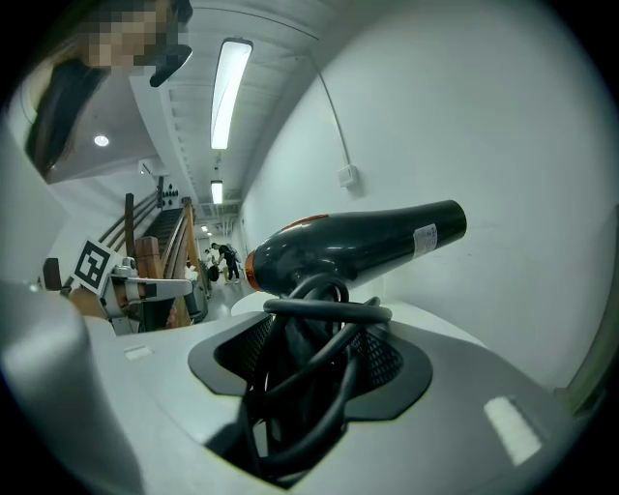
Query: Which one's further back, the spot at pixel (181,184) or the dryer at (360,245)?
Result: spot at pixel (181,184)
